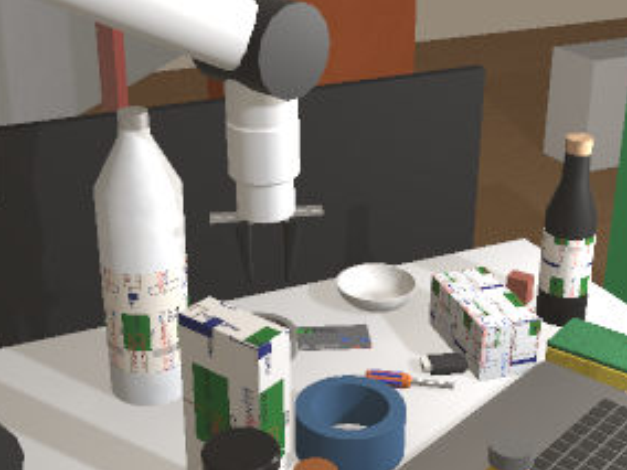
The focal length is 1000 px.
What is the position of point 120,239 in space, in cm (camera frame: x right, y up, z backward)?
(-18.9, -0.4, -97.7)

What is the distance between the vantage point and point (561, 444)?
97.5 centimetres

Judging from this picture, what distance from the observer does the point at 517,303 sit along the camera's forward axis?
44.15 inches

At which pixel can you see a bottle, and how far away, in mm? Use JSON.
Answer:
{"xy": [568, 239], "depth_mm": 1160}

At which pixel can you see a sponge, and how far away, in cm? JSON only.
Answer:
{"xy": [606, 356], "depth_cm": 109.2}

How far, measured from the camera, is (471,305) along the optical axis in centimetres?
111.7

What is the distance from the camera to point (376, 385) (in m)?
1.006

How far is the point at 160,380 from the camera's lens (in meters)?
1.046

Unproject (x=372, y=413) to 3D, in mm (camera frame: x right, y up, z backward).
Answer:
(59, -180, -1012)

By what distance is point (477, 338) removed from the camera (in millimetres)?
1086

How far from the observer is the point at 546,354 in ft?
3.695

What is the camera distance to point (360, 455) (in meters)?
0.932
